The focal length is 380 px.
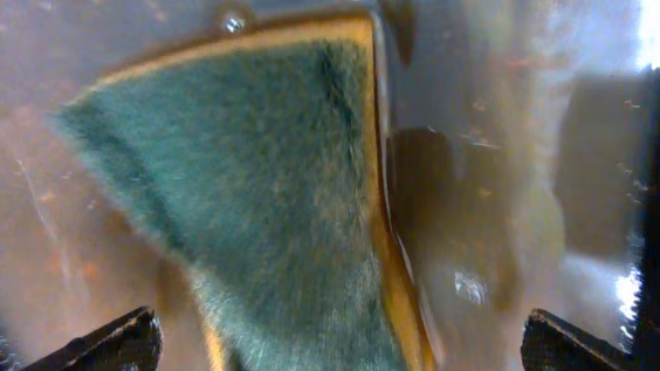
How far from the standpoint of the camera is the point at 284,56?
0.084 m

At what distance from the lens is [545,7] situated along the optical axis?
0.256 feet

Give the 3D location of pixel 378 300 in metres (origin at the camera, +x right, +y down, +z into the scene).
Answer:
(0.013, 0.031, 0.103)

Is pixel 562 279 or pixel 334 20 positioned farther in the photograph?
pixel 562 279

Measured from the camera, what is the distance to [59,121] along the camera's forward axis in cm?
8.7

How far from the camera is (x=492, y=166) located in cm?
9.1

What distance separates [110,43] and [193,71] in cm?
1.7

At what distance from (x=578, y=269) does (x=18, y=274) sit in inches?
5.92

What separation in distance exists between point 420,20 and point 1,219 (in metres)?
0.111

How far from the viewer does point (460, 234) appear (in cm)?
9.8

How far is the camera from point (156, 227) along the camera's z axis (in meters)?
0.098

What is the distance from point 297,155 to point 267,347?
0.057m

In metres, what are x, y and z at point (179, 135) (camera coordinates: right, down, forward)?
(-0.036, -0.012, 0.091)

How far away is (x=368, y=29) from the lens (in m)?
0.081

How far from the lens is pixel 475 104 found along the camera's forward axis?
8.5 cm

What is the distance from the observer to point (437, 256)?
0.101 m

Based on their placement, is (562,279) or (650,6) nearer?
(650,6)

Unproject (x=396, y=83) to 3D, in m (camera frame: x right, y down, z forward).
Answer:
(0.015, -0.023, 0.085)

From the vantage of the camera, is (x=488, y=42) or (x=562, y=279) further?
(x=562, y=279)

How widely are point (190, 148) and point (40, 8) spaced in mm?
39

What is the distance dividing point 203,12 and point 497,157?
7.3cm
